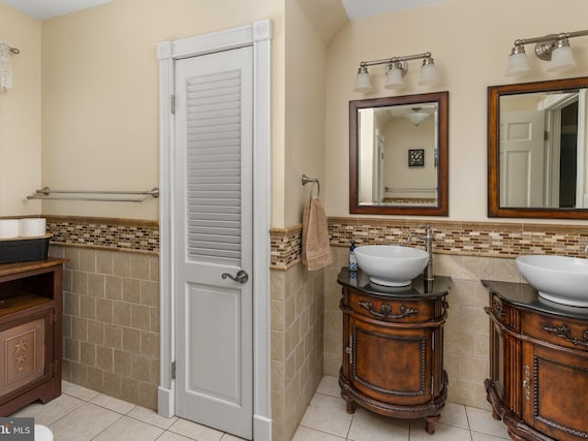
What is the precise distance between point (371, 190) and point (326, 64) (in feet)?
3.02

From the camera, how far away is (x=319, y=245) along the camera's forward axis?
1.92 metres

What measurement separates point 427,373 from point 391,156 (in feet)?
4.25

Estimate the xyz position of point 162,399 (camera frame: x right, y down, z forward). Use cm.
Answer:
(-77, 105, 198)

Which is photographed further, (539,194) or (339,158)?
(339,158)

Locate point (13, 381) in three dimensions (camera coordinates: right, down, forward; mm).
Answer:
(-1570, 905, 1898)

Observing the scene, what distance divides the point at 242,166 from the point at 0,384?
5.79 feet

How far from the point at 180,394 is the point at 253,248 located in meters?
1.01

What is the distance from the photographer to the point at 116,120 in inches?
81.7

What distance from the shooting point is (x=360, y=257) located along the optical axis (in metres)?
1.86

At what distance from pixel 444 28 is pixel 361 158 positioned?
2.98ft

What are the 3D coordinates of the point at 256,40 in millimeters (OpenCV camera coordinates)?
(-183, -887, 1672)

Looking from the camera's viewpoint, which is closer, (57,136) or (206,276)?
(206,276)

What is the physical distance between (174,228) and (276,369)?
3.10 ft

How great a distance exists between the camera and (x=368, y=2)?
80.7 inches

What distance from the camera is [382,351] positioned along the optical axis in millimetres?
1811

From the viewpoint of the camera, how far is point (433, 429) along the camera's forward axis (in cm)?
185

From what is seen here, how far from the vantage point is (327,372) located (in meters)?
2.45

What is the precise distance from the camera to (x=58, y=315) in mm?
2129

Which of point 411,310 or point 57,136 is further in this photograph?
point 57,136

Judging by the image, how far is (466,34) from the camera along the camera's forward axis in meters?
2.02
